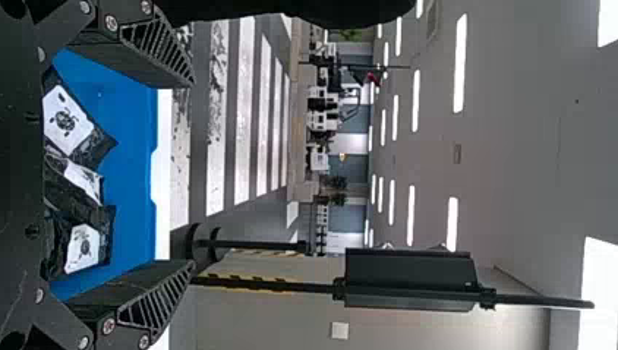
distance from the spot at pixel (x=341, y=226) to the spot at pixel (x=516, y=330)? Give it in metres. Around 8.01 meters, point to point.
What's the depth to the spot at pixel (x=551, y=273)? Give it in metres. Somewhere near 2.32 meters.
depth check: the spot at pixel (x=337, y=315) beyond the spot at pixel (x=226, y=37)? no
Determine the distance from the spot at pixel (x=551, y=273) to the spot at pixel (x=359, y=205). Give it in metres. roughly 7.94 meters
Distance of the spot at pixel (x=359, y=205) from the lens? Give it in metres. I'd say 10.26 meters.
At what distance from the camera does the spot at pixel (x=516, y=330) appear? Give it in metres. 2.34 meters from the camera.
distance camera the spot at pixel (x=341, y=226)
Give it in metres. Approximately 10.31 meters.
How far is the spot at pixel (x=239, y=85) from me, looking through this camera? Give it in metres. Somewhere near 3.43 meters.
